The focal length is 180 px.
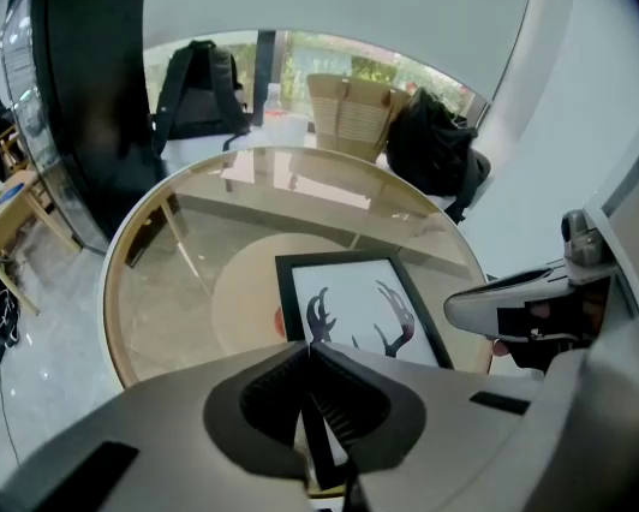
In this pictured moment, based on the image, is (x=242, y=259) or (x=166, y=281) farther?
(x=166, y=281)

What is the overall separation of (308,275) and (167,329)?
62.5 centimetres

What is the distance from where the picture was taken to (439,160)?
0.446 metres

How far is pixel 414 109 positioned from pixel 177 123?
75.1cm

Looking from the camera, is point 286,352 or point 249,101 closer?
point 286,352

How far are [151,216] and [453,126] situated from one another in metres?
0.753

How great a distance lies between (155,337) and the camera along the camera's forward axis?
44.3 centimetres

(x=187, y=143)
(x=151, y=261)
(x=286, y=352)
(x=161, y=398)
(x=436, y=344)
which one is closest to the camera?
(x=161, y=398)

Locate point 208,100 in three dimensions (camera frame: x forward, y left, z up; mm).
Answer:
(456, 388, 563)

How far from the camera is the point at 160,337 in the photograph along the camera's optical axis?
0.448 m

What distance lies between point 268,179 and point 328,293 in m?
0.387

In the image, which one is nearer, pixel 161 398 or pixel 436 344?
pixel 161 398

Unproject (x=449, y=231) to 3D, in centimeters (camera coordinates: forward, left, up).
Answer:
(34.6, -28.2, 5.2)

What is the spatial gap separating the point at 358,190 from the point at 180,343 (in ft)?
2.367

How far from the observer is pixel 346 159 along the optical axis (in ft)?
1.451

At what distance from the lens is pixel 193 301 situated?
544 mm

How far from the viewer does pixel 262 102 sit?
1.934 feet

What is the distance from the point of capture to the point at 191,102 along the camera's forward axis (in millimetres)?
432

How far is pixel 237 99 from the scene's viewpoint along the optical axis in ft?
1.563

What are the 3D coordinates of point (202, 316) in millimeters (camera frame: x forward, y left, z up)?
(520, 391, -207)

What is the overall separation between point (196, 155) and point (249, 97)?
13.76 inches

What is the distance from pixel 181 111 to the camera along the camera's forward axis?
16.63 inches

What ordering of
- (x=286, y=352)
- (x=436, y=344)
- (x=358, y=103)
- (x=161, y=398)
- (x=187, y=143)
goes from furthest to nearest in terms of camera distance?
(x=187, y=143)
(x=358, y=103)
(x=436, y=344)
(x=286, y=352)
(x=161, y=398)
